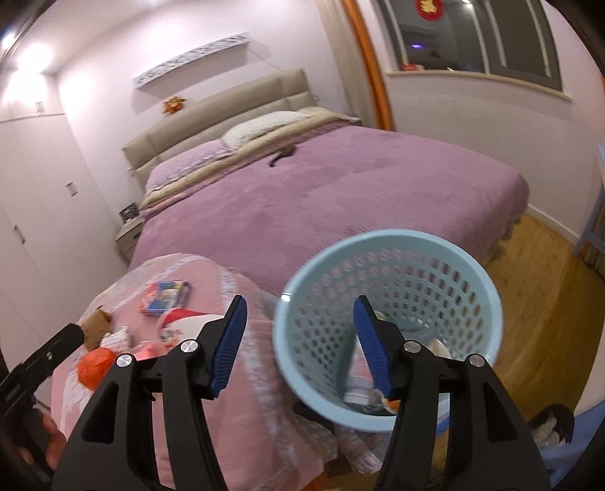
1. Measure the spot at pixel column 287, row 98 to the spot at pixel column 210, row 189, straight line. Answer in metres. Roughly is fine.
1.3
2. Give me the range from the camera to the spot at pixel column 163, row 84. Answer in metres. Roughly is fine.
1.5
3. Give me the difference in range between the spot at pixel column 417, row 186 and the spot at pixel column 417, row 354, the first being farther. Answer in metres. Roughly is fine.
0.6
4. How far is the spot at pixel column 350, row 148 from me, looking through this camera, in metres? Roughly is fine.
1.2
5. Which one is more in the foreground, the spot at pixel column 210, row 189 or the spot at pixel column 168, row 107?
spot at pixel column 210, row 189
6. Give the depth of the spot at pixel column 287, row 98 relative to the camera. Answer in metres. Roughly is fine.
1.9
